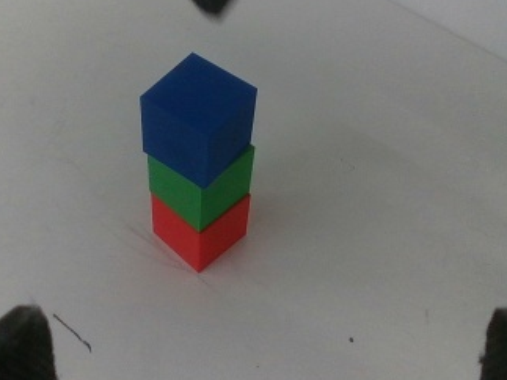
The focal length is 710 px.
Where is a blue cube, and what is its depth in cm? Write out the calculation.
Location: (196, 107)
Endpoints: (166, 166), (225, 71)
Apparent span = sqrt((225 - 166)**2 + (166 - 71)**2) = 112 px
True span ~ 6.9 cm
Distance = focal length * true span / apparent span = 710 * 6.9 / 112 = 43.7 cm
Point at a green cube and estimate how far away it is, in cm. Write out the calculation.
Location: (196, 203)
Endpoints: (155, 195), (249, 186)
Apparent span = sqrt((249 - 155)**2 + (195 - 186)**2) = 94 px
True span ~ 6.4 cm
Distance = focal length * true span / apparent span = 710 * 6.4 / 94 = 48.3 cm
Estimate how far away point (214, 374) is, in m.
0.469
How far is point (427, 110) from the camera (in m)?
0.639
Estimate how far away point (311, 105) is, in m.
0.628
